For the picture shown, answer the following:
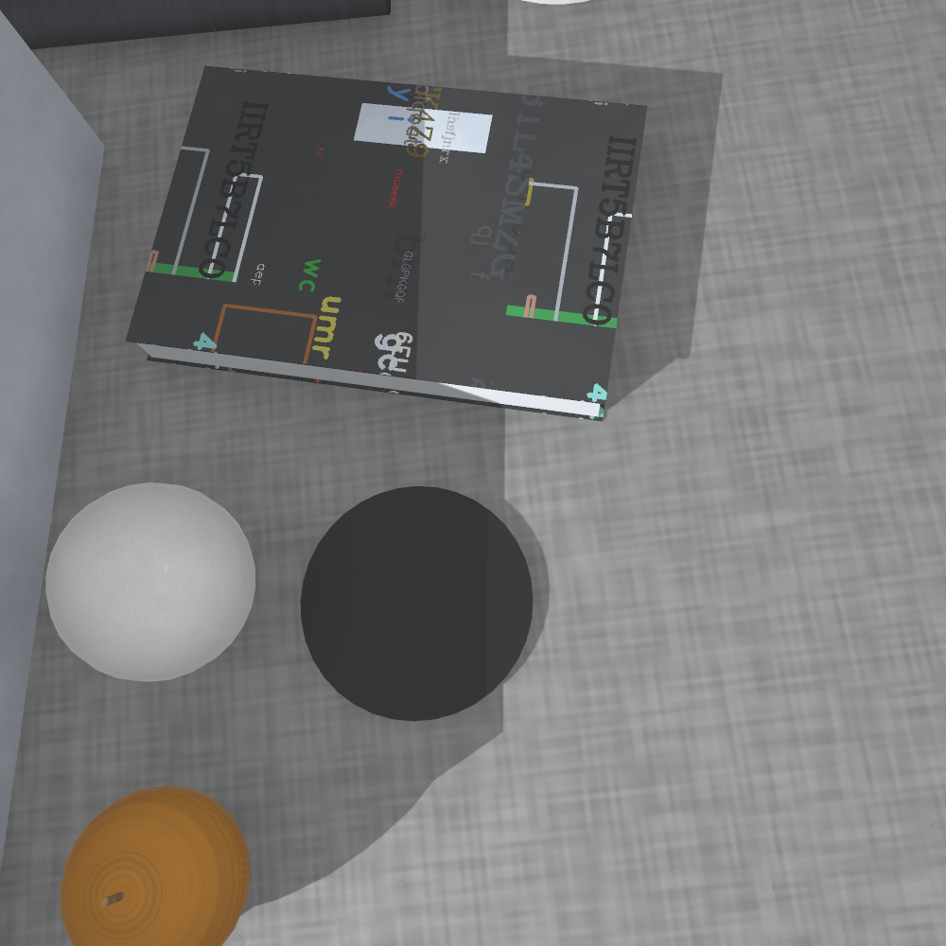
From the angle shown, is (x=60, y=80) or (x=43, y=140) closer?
(x=43, y=140)

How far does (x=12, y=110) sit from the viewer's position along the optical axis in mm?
356

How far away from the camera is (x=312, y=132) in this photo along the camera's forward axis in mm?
397

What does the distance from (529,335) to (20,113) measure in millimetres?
223

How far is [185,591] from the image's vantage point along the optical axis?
30.3 centimetres

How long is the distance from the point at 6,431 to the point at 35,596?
70 millimetres

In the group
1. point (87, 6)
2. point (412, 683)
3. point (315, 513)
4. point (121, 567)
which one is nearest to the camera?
point (121, 567)

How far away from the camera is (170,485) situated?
0.328 meters

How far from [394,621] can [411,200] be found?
0.177m

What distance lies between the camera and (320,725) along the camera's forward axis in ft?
1.148

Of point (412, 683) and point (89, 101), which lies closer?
point (412, 683)

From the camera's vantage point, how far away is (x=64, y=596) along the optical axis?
11.89 inches

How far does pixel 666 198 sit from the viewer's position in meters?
0.398

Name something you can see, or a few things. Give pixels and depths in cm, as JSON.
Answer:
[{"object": "ball", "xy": [150, 582], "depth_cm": 29.8}]

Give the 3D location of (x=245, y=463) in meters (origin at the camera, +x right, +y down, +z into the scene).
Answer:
(-0.096, -0.004, 0.381)

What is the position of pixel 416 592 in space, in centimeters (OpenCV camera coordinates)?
(-2.2, 4.7, 35.6)

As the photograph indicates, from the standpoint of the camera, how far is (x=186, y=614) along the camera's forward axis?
0.305 meters

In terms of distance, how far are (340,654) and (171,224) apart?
19.9 cm
